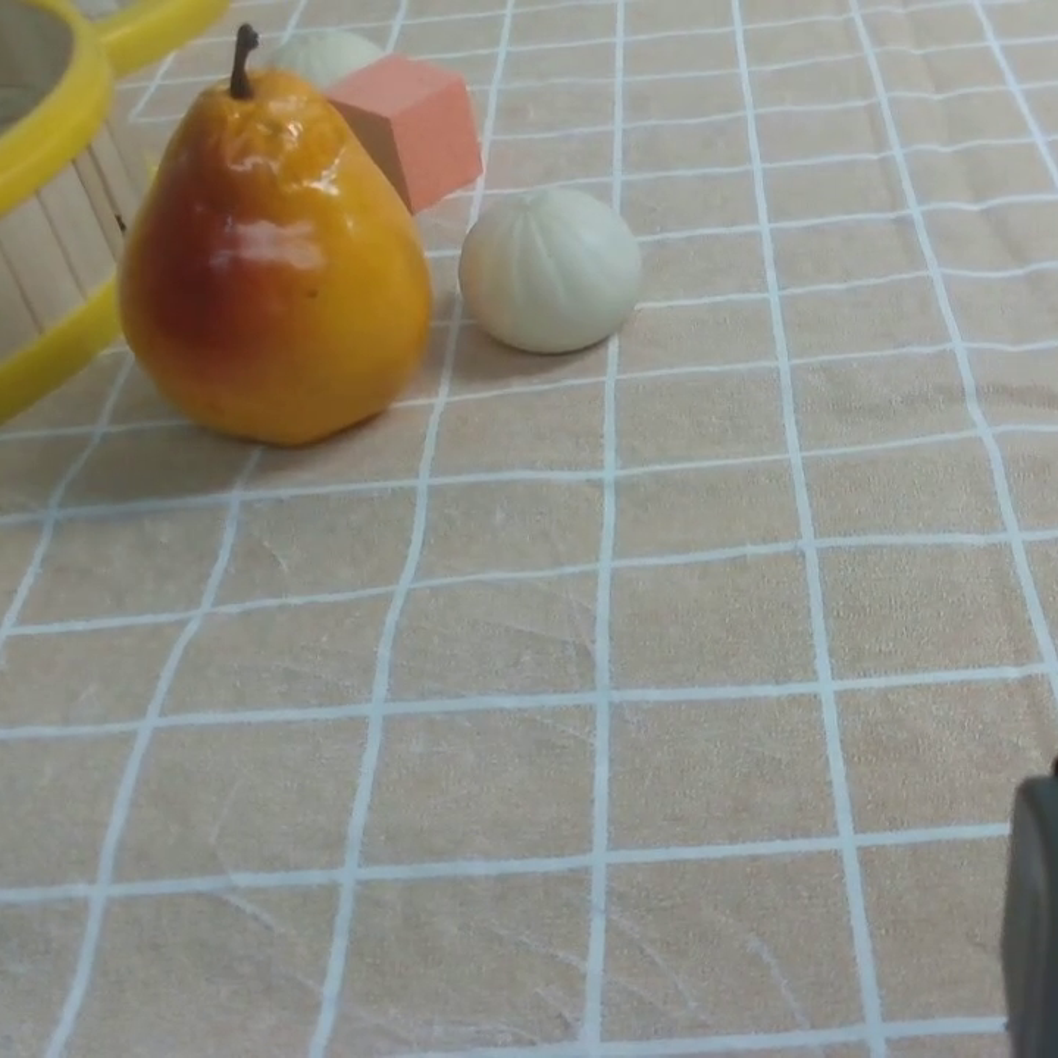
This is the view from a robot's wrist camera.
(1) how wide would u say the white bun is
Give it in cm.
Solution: 5.1
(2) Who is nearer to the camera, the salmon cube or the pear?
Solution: pear
